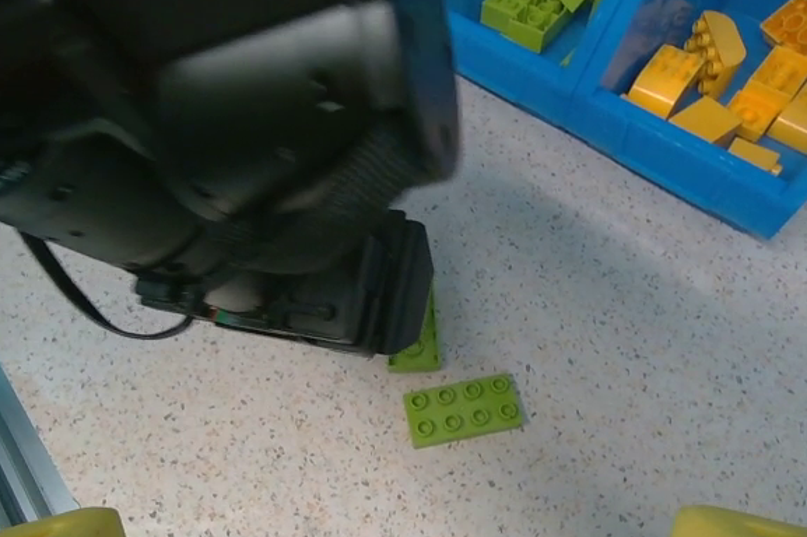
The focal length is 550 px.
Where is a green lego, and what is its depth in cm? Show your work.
Location: (473, 409)
Opposite edges: (409, 421), (517, 400)
Span in the image = √((517 - 409)² + (421 - 400)²) = 110 px
Physical span ≈ 6.4 cm
Depth = focal length · physical span / span in the image = 550 · 6.4 / 110 = 32.0 cm
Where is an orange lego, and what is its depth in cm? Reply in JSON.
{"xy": [799, 25], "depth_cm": 41.7}
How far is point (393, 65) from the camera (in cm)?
9.1
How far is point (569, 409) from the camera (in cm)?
32.1
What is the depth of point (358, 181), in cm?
10.6
